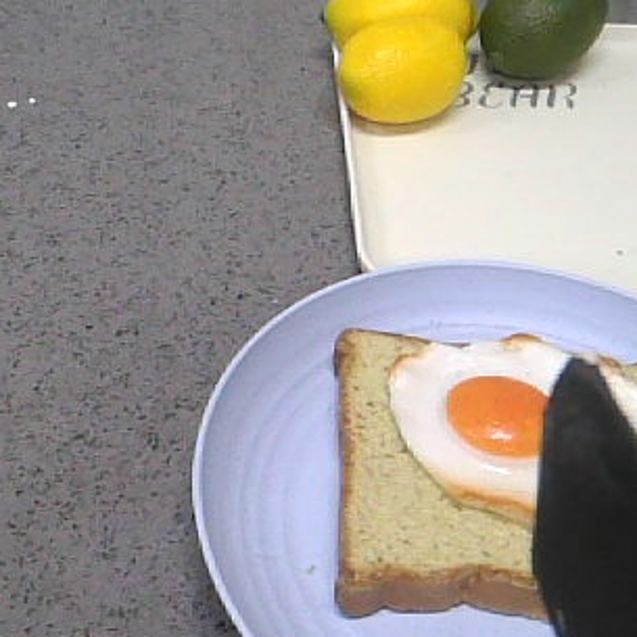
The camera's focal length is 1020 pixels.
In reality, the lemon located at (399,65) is 7.0 cm wide.
